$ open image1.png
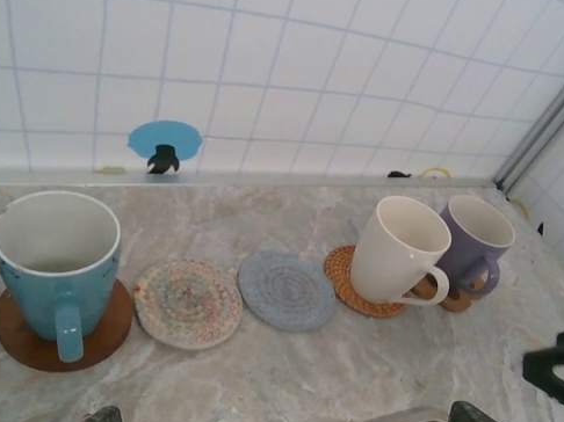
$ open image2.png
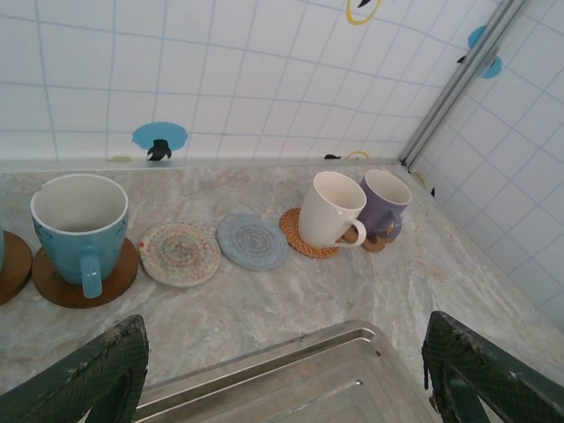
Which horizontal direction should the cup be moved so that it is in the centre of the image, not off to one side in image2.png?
Right.
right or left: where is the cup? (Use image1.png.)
Right.
